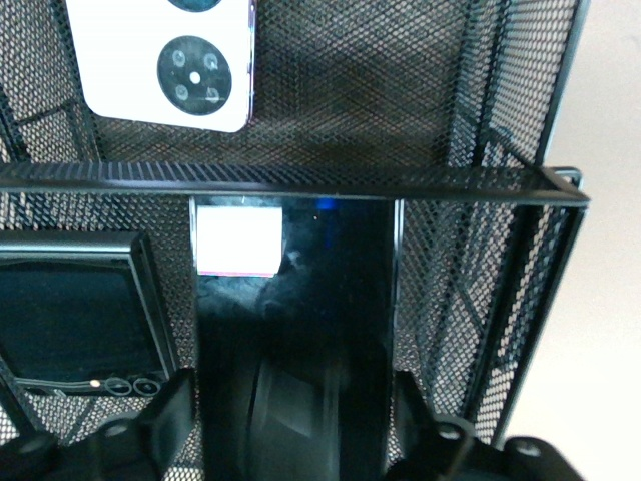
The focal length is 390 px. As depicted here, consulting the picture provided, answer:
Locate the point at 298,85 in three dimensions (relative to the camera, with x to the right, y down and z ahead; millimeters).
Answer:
(-15, -96, 238)

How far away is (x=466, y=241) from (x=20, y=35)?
25.9 cm

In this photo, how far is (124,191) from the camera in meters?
0.112

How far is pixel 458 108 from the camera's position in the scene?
9.16 inches

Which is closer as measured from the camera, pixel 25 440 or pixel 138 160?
pixel 25 440

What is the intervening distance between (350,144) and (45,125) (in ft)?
0.591

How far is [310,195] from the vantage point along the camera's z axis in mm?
119

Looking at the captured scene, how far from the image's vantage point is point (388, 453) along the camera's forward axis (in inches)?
6.10

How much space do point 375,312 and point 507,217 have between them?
0.063m

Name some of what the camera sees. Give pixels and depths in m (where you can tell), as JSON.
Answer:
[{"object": "slab", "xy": [292, 331], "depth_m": 0.144}, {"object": "mesh divider", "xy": [300, 180]}]

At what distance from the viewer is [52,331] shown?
0.526ft

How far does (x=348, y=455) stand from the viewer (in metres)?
0.151

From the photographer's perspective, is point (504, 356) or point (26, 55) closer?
point (504, 356)

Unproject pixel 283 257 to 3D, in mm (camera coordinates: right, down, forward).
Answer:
(-14, 5, 137)

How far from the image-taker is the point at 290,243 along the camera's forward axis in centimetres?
13.5

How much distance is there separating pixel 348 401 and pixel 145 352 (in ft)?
0.288

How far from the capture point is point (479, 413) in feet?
0.599

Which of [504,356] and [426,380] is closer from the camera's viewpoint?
[504,356]
